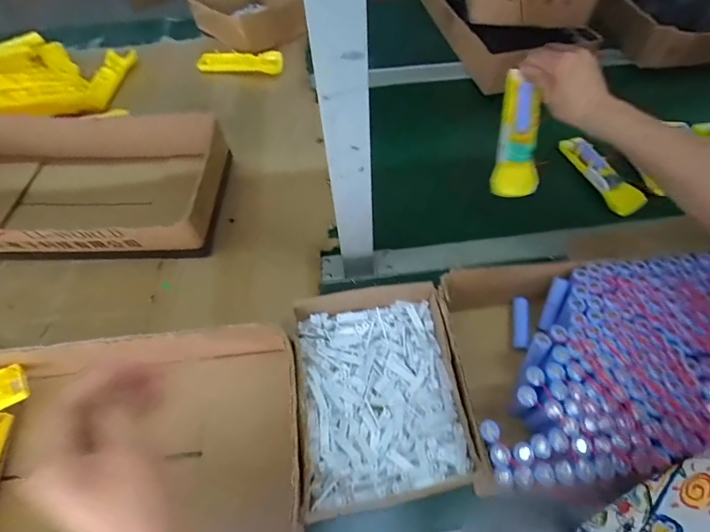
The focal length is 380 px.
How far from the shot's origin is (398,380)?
432 mm

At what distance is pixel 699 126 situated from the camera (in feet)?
1.92

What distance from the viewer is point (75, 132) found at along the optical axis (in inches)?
24.01

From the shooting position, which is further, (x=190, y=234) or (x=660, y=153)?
(x=190, y=234)

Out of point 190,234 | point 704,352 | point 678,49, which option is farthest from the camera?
point 678,49

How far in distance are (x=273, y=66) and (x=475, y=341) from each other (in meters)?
0.60

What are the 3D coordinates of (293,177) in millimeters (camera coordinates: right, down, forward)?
(-96, -139, 623)

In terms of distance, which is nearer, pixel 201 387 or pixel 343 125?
pixel 343 125

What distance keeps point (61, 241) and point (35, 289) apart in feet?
0.28

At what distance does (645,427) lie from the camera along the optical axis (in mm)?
340

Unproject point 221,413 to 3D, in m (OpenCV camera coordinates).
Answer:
(-0.154, 0.172, 0.454)

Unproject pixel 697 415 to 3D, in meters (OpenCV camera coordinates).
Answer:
(0.324, 0.141, 0.339)

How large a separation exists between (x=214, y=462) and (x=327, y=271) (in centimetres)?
26.1

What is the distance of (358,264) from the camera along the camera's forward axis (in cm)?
50.3

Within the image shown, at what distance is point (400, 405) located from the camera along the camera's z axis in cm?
41.8

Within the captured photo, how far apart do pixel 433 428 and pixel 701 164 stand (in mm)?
378

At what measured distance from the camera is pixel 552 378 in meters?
0.37

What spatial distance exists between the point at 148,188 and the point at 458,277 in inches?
19.04

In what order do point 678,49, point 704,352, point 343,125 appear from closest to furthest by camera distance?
point 343,125 → point 704,352 → point 678,49

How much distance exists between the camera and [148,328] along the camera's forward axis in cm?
49.2

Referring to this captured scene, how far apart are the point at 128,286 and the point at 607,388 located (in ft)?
1.90

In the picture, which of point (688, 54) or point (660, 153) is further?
point (688, 54)

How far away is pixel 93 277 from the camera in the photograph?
536 millimetres
